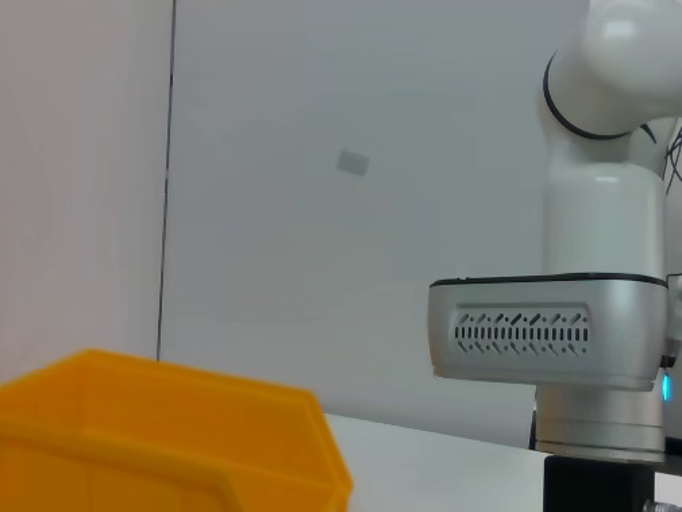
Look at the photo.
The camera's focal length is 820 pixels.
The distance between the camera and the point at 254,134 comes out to 84 centimetres.
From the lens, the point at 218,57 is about 84 centimetres away.
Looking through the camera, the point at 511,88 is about 79 centimetres away.
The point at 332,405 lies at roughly 87 centimetres from the camera.
